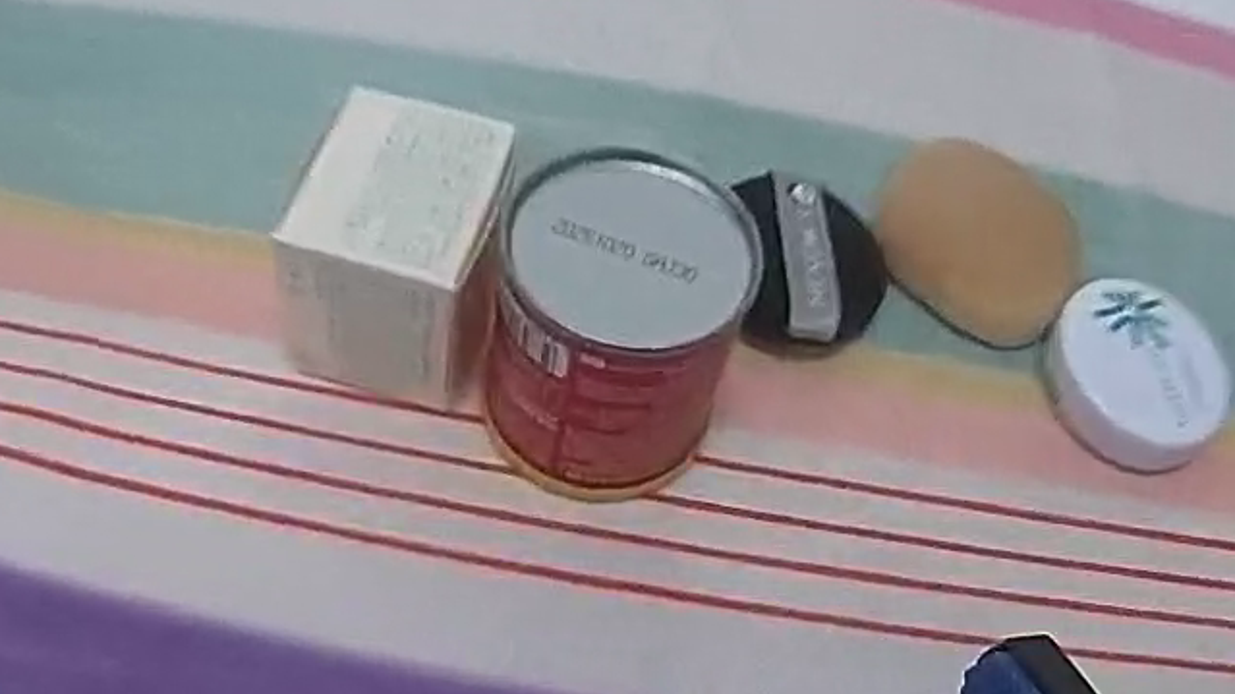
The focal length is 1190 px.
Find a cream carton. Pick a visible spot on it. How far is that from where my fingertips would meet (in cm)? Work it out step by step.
Where the fingertips would meet: at (459, 616), depth ≈ 13.1 cm
Cream carton: at (395, 240), depth ≈ 25.4 cm
Ahead = object depth − fingertip depth = 25.4 − 13.1 = 12.3 cm
Right of the fingertips ≈ -1.4 cm
Down from the fingertips ≈ -4.9 cm
Distance = √(ahead² + right² + down²) = √(12.3² + (-1.4)² + (-4.9)²) = 13.3 cm
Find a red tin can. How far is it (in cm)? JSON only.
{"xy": [617, 347], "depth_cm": 23.1}
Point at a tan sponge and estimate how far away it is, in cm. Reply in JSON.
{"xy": [978, 240], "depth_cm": 31.1}
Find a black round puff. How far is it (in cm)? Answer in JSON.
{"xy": [810, 260], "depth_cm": 30.3}
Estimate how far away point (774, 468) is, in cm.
28.3
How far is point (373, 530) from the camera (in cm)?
26.8
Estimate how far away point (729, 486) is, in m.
0.279
